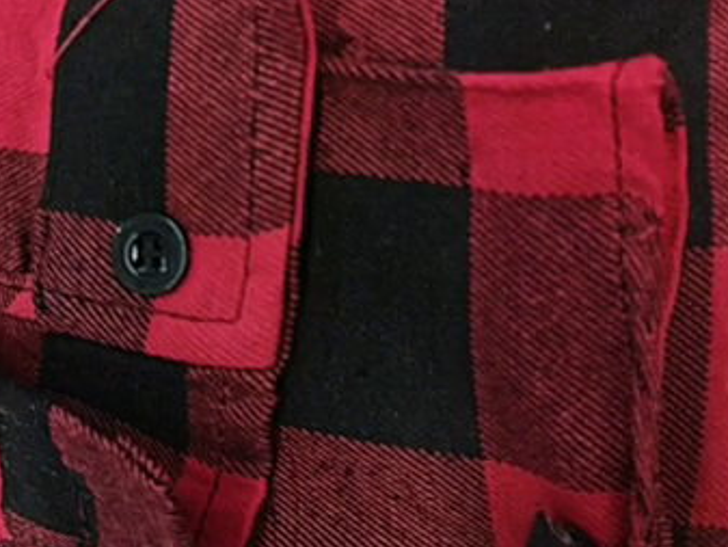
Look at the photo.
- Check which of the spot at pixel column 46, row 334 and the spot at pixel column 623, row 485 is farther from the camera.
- the spot at pixel column 46, row 334
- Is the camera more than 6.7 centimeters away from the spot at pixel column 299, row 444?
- yes
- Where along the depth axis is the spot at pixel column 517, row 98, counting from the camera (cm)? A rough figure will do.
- around 10 centimeters
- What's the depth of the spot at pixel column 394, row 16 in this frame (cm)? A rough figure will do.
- around 10 centimeters
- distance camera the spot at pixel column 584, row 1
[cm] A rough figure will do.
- around 9 centimeters
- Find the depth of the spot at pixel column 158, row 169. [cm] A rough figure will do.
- around 10 centimeters
